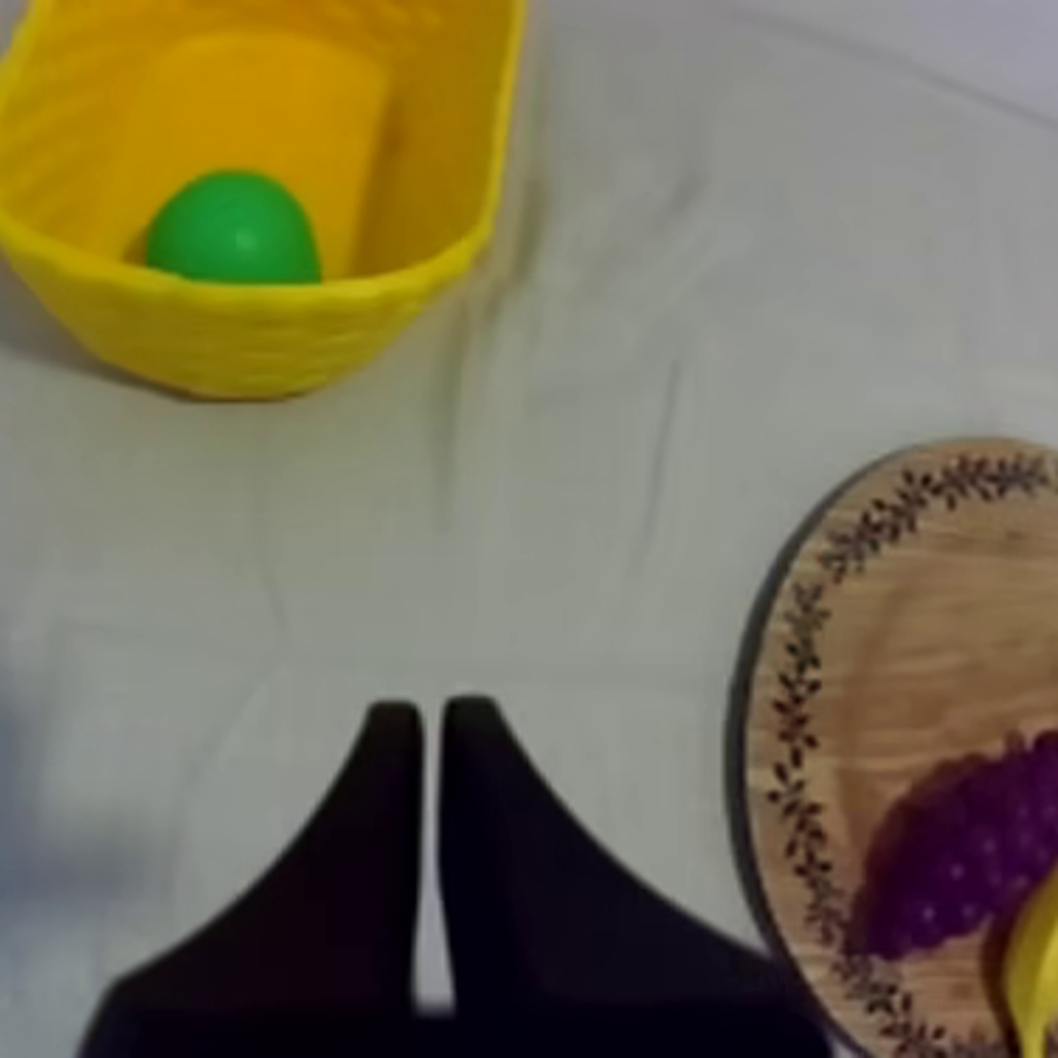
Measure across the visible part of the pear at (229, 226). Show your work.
True span: about 6.7 cm
Edge pixels: (147, 226), (310, 226)
Apparent span = 310 - 147 = 163 px
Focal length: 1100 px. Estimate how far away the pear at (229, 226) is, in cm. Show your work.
Depth = focal length * true span / apparent span = 1100 * 6.7 / 163 = 45.2 cm
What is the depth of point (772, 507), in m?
0.48
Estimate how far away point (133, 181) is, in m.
0.48
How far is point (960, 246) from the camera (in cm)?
55.4
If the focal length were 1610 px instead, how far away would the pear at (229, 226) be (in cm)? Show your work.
Depth = focal length * true span / apparent span = 1610 * 6.7 / 163 = 66.2 cm
